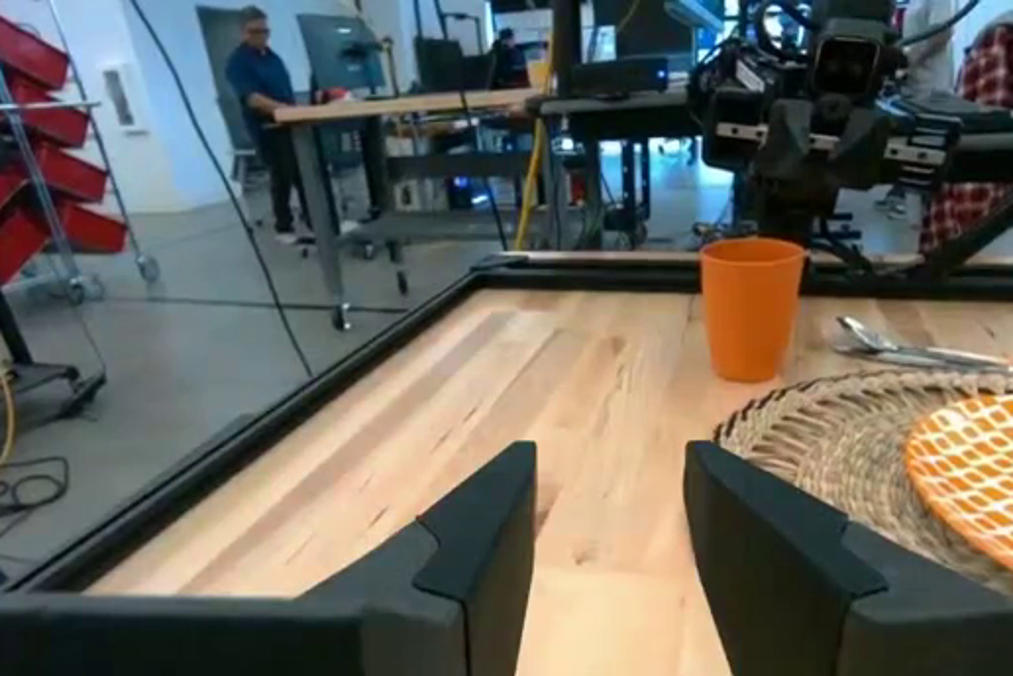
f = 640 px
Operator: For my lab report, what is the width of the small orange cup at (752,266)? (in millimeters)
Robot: 66
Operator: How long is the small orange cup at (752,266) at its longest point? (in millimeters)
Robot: 114
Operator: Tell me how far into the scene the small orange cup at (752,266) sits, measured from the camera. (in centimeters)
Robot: 45.4
